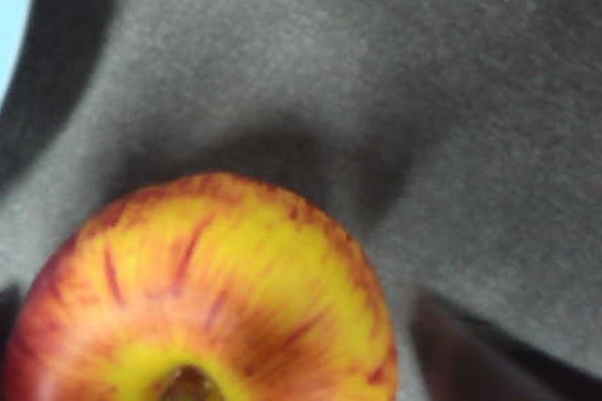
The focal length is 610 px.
> Could the gripper sweep through the whole left half of the photo and hit the apple?
yes
> Which side edge, left or right, could the apple reach only after the longer sideways trip?
right
